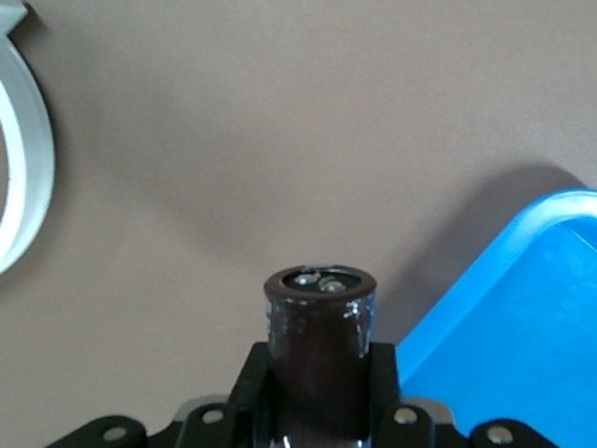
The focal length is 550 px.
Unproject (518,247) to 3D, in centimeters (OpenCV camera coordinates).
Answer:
(9.7, 1.0, 23.2)

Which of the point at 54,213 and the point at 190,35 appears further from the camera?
the point at 54,213

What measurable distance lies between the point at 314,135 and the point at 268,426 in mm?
149

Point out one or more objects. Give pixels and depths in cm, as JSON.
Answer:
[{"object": "dark brown electrolytic capacitor", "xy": [320, 385], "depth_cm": 13.8}]

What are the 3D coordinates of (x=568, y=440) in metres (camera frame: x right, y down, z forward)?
(0.145, 0.116, 0.286)

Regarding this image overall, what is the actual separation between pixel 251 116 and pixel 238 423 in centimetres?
16.9

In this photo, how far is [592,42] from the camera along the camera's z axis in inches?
9.19

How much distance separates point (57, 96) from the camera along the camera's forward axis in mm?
271

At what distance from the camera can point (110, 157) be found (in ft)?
0.907

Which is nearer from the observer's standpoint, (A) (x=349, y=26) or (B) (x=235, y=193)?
(A) (x=349, y=26)

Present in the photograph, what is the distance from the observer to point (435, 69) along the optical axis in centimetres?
24.6

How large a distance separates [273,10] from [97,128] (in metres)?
0.103

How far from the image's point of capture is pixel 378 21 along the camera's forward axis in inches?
9.57

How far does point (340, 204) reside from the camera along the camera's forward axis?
10.60 inches

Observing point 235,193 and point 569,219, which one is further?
point 235,193

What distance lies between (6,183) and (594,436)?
33.2 cm

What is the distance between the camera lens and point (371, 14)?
243mm

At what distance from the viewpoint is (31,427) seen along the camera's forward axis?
32.4 centimetres
